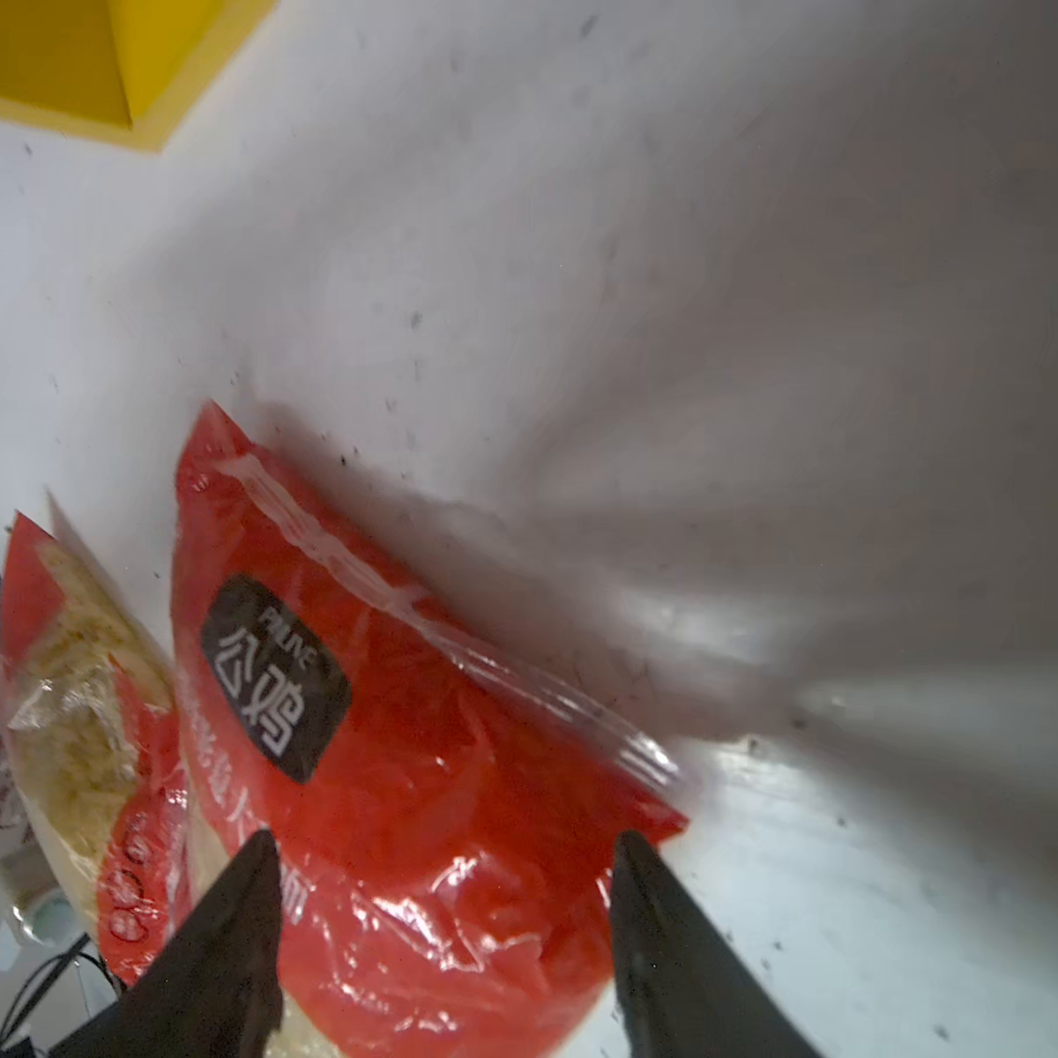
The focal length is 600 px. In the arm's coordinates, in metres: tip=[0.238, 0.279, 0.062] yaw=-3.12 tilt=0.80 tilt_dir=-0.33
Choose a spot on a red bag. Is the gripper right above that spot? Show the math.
Red bag: pixel (447, 787)
Where the gripper would land: (538, 779)
Gap right in the image ≈ -0.013 m
Gap up in the image ≈ -0.003 m
Image right, in the arm's axes = (cos(yaw), sin(yaw)) = (cos(-3.12), sin(-3.12)) = (-1.000, -0.022)
Image up, in the arm's axes = (-sin(yaw), cos(yaw)) = (0.022, -1.000)
Move = gap right * image right + gap up * image up = -0.013 * (-1.000, -0.022) + (-0.003) * (0.022, -1.000) = (0.013, 0.003) m
Target = tip + move = (0.238, 0.279) + (0.013, 0.003) = (0.251, 0.282) m
Length of the move = sqrt(0.013^2 + 0.003^2) = 0.013 m
Lined up (within 0.02 m)? 0.013 < 0.02, so yes
